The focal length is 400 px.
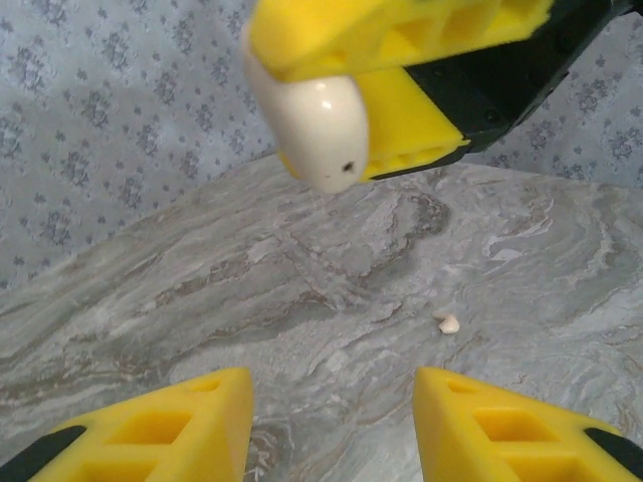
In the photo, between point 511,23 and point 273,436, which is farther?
point 273,436

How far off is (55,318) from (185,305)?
148 mm

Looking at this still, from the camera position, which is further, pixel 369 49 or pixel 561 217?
pixel 561 217

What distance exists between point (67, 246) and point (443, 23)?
0.619 m

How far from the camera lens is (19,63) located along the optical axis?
46.8 centimetres

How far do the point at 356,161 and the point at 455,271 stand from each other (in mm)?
354

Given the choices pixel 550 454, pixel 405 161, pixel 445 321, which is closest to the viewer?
pixel 550 454

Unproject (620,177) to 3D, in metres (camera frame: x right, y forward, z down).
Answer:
(0.456, 0.604, -0.100)

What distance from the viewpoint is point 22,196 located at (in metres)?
0.501

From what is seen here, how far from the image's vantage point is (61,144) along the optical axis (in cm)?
52.2

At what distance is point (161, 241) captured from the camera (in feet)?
1.801

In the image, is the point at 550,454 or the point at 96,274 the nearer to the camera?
the point at 550,454

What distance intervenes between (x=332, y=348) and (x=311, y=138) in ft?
0.953

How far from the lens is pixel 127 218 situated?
0.618m

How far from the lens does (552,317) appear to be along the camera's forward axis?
0.360 meters

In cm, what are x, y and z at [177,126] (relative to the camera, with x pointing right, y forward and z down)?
(-24.8, 65.3, -19.2)

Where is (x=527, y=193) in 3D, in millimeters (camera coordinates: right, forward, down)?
(284, 552, -68)

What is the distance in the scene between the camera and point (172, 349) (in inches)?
14.83

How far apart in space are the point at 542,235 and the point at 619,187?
176 mm

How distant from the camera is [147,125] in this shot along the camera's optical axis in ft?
2.004

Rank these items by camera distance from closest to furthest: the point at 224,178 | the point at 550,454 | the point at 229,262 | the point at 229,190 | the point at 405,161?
the point at 550,454 → the point at 405,161 → the point at 229,262 → the point at 229,190 → the point at 224,178

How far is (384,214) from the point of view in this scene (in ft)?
1.791
